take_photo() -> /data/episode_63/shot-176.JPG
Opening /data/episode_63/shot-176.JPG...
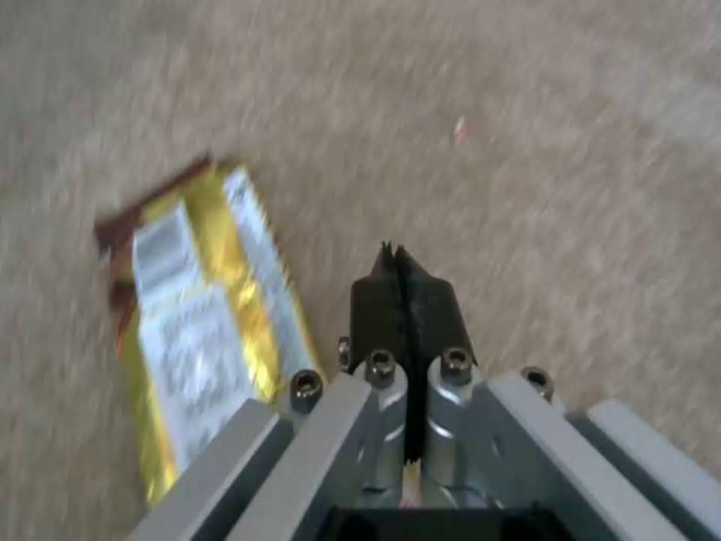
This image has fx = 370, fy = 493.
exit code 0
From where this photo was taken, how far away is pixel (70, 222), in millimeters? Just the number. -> 178
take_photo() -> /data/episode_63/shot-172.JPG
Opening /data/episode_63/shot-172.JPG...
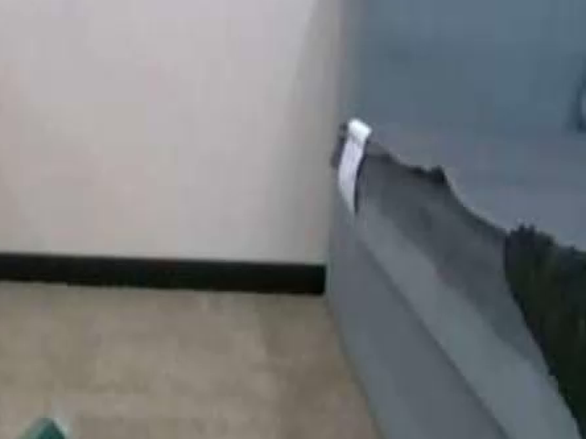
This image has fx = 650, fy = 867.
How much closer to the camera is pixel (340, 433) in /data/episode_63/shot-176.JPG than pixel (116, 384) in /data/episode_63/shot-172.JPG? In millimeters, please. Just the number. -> 873
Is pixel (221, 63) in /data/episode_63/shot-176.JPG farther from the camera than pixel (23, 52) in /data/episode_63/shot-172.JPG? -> No
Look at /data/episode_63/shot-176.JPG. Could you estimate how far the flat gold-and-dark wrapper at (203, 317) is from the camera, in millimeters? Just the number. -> 153
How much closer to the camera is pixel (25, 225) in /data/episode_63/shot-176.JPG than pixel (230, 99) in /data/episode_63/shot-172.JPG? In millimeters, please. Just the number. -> 1062
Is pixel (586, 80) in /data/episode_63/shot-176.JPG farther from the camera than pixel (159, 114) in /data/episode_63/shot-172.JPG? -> No
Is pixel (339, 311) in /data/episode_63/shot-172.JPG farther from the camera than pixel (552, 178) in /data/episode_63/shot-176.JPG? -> Yes
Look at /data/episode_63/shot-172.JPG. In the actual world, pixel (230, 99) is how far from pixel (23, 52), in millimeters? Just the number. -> 401
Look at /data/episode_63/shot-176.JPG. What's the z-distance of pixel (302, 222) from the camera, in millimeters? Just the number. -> 190
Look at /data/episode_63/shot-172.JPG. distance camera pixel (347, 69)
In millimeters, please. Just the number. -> 1161
